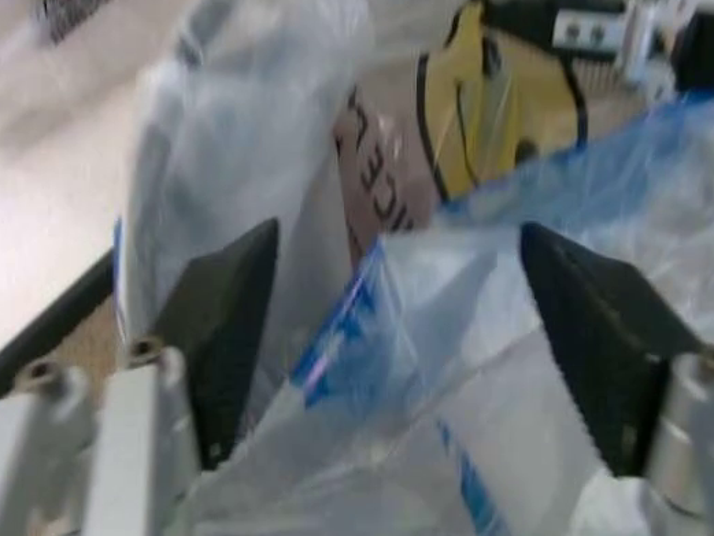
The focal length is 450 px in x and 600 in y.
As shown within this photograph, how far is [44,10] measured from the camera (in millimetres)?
310

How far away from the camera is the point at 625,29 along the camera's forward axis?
182 millimetres

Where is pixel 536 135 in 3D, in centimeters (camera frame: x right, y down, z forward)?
(8.9, -5.0, 21.9)

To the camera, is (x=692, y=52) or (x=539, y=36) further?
(x=539, y=36)

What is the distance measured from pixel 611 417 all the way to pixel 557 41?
15.1 centimetres

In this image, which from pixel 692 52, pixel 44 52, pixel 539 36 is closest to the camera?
pixel 692 52

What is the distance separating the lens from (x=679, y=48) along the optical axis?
0.545 ft

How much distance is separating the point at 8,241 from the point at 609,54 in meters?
0.501

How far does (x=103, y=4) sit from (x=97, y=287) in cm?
29.1

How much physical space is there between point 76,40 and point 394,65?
26.6cm

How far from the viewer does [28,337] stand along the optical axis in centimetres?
50.8

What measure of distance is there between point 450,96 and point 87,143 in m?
0.366

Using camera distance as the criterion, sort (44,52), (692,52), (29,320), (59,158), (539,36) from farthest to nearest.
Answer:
(29,320)
(59,158)
(44,52)
(539,36)
(692,52)

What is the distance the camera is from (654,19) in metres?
0.172

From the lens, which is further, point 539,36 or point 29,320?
point 29,320

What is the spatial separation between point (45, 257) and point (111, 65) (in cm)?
19.0

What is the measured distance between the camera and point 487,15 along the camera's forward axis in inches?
8.41

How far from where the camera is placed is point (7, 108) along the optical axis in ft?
1.071

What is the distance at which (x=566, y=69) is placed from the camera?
0.674ft

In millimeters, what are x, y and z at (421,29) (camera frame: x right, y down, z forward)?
(32, -89, 218)

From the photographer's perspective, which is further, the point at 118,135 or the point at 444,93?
the point at 118,135

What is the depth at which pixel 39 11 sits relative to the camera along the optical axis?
1.010 ft

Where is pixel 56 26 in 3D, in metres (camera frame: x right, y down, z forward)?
(-0.220, -0.133, 0.322)
